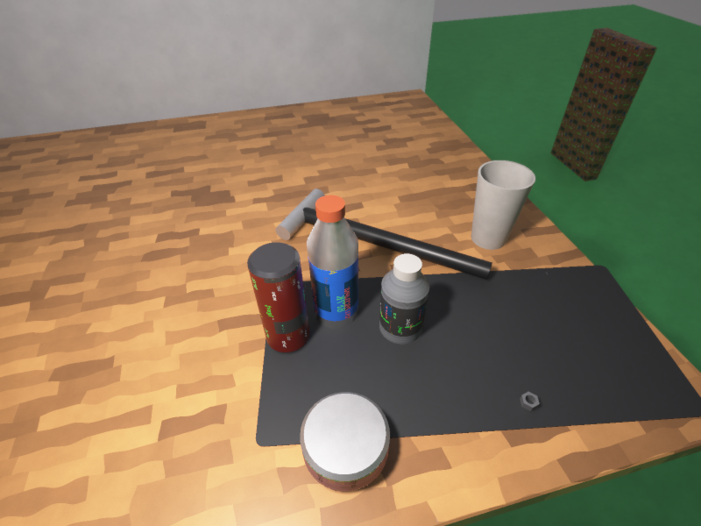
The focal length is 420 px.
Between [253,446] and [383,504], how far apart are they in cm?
13.8

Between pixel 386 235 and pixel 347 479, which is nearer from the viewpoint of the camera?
pixel 347 479

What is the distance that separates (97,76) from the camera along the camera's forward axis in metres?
0.874

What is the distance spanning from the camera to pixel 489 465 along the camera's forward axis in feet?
1.318

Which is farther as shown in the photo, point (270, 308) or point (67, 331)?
point (67, 331)

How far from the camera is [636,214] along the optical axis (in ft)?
6.759

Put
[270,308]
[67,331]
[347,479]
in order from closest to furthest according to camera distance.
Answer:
1. [347,479]
2. [270,308]
3. [67,331]

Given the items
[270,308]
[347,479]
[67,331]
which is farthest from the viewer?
[67,331]

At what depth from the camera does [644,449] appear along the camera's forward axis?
1.348 feet

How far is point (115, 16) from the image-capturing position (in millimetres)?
813

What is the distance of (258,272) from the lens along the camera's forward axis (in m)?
0.407

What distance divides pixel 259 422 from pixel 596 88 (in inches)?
92.83

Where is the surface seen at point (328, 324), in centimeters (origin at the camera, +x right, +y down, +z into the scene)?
(-2.8, 7.7, 51.9)

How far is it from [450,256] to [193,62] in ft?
2.353

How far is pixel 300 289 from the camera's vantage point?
17.31 inches

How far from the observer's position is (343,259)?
0.443 m

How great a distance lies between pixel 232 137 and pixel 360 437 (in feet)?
2.356

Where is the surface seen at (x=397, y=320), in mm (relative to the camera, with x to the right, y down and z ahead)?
(53, 65, 474)

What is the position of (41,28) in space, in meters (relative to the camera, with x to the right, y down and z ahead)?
(-0.591, -0.449, 0.798)

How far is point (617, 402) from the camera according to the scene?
0.445 meters

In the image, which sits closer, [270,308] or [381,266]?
[270,308]

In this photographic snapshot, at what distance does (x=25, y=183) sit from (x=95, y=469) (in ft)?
2.034

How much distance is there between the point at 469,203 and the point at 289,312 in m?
0.407
